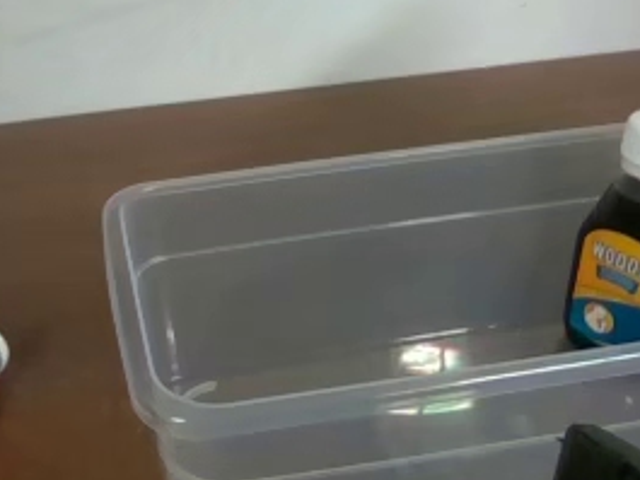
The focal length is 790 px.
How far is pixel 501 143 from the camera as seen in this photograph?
0.35 metres

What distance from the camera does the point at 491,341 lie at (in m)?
0.39

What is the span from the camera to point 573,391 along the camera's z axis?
247 millimetres

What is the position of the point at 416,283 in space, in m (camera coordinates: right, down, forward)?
(0.042, 0.019, 0.371)

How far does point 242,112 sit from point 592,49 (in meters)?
0.33

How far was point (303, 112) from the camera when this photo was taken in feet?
2.04

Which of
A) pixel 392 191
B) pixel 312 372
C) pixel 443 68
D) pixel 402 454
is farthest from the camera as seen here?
pixel 443 68

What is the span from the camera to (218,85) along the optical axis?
2.085 ft

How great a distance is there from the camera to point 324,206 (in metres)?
0.33

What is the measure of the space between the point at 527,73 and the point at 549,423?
19.68 inches

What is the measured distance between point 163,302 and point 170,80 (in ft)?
1.10

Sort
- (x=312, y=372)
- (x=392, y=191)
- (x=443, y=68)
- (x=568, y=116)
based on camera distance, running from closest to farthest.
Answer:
(x=392, y=191), (x=312, y=372), (x=568, y=116), (x=443, y=68)

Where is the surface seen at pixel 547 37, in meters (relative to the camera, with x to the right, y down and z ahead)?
(0.192, -0.177, 0.714)

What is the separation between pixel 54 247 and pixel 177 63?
0.23 m

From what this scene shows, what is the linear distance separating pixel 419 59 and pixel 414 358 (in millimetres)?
370

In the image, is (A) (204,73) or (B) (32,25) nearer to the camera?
(B) (32,25)

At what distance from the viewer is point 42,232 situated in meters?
0.46

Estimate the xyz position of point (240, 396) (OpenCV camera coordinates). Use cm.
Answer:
(-3.7, 7.0, 35.4)

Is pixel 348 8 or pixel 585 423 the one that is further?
pixel 348 8

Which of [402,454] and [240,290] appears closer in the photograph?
[402,454]

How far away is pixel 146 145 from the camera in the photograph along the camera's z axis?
0.56 m

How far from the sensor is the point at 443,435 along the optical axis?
0.789 ft

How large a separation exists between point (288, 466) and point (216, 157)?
34.7cm
